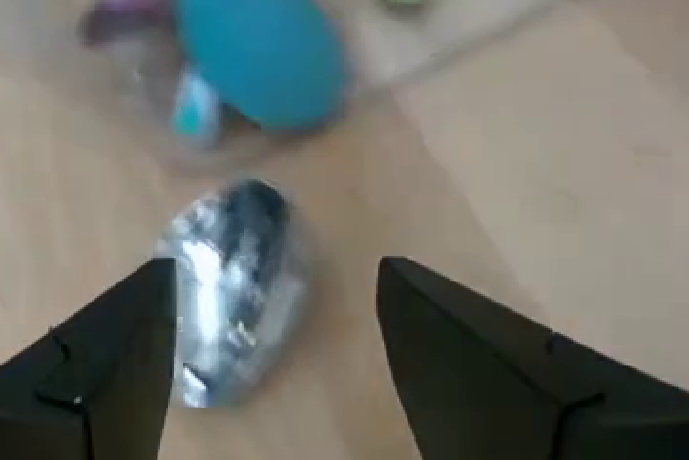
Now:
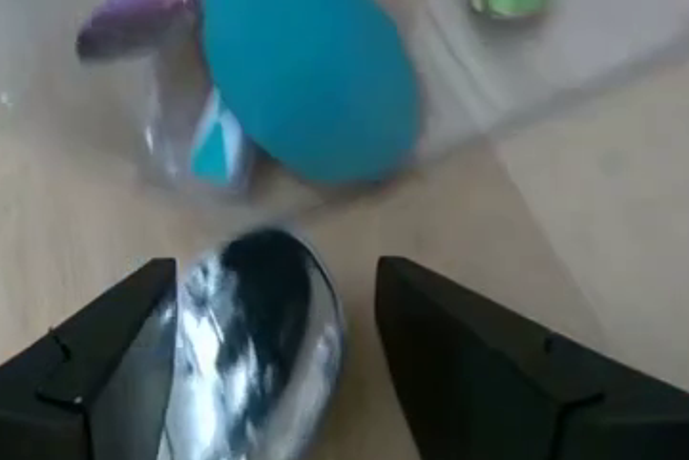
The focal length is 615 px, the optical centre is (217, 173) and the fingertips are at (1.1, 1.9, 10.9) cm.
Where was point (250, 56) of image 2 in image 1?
[219, 39]
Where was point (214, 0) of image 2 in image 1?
out of view
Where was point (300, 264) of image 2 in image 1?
[275, 209]
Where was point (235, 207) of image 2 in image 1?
[209, 154]
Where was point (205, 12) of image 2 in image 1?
[181, 1]
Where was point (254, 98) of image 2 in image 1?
[222, 70]
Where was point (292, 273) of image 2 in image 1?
[267, 214]
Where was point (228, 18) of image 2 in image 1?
[202, 7]
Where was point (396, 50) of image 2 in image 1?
[326, 30]
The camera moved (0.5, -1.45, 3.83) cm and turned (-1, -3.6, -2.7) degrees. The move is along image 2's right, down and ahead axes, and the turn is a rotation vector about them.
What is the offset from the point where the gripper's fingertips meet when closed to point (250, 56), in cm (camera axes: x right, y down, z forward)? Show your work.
In image 1: (219, 39)
Lens distortion: small
With the camera's turn undone = (219, 39) rotated by (1, 3.6, 2.7) degrees = (264, 29)
Shift in y = 29 − 56 = -27 px
Pixels from centre = 29 − 173 = -144 px
Depth = (focal length × move down − pixels from centre × move ahead) ÷ shift = (615 × (-1.45) − (-144) × 3.83) ÷ (-27) = (-891.75 − (-551.52)) ÷ (-27) = -340.23 ÷ (-27) = 12.6 cm
Right of the camera = (x − centre x) × depth ÷ focal length = (250 − 217) × 12.6 ÷ 615 = 0.7 cm
Down from the camera = (y − centre y) × depth ÷ focal length = (56 − 173) × 12.6 ÷ 615 = -2.4 cm
From the fingertips = (right, down, depth) − fingertips = (0.7, -2.4, 12.6) − (1.1, 1.9, 10.9) = (-0.4, -4.3, 1.7) cm
Between the fingers? no
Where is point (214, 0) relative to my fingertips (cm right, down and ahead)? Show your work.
In image 1: out of view, so can't triangulate
Depth by eye ≈ 12.6 cm
Right of the camera = (x − centre x) × depth ÷ focal length = (214 − 217) × 12.6 ÷ 615 = -0.1 cm
Down from the camera = (y − centre y) × depth ÷ focal length = (0 − 173) × 12.6 ÷ 615 = -3.5 cm
From the fingertips = (right, down, depth) − fingertips = (-0.1, -3.5, 12.6) − (1.1, 1.9, 10.9) = (-1.2, -5.4, 1.7) cm
Between the fingers? no
